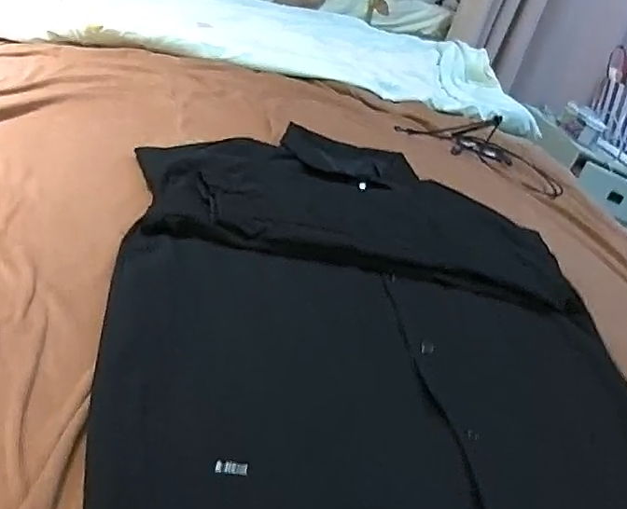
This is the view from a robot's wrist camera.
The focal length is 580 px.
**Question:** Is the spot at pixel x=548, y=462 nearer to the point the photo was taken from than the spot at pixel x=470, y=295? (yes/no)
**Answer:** yes

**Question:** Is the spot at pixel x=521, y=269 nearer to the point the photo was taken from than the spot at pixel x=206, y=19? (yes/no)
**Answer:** yes

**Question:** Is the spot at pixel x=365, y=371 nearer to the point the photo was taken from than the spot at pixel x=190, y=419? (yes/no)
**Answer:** no

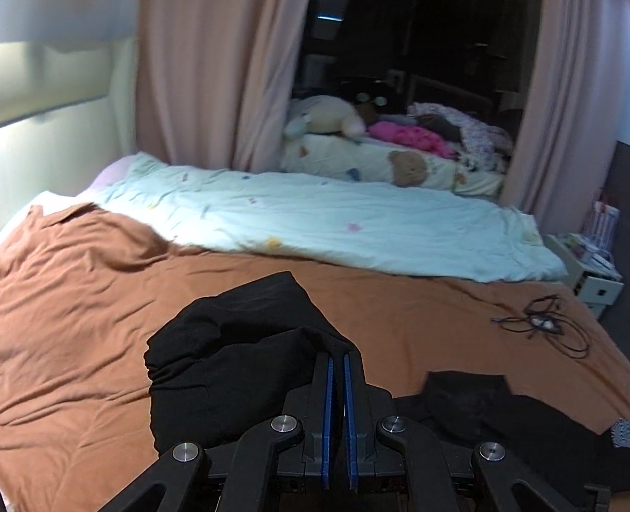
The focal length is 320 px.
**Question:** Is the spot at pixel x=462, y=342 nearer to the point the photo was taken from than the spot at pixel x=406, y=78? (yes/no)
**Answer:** yes

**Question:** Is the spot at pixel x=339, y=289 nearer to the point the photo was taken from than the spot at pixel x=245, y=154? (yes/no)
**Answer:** yes

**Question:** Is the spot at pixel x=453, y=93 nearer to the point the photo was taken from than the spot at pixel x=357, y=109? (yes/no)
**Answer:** no

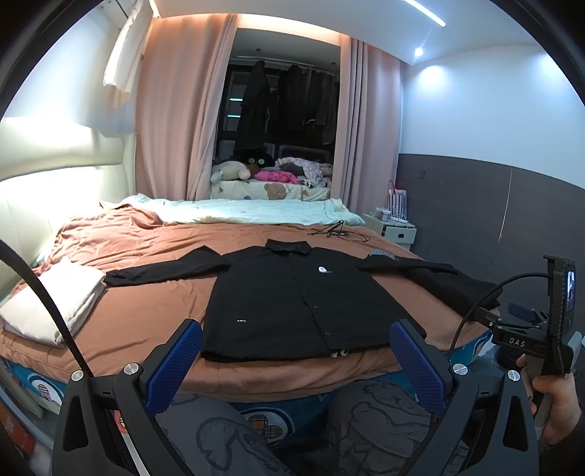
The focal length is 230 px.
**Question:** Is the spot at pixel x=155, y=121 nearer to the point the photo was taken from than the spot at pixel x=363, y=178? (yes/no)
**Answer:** yes

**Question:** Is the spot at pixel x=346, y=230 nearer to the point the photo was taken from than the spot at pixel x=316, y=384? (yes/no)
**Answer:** no

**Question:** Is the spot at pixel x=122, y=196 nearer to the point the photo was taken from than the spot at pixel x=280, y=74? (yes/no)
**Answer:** yes

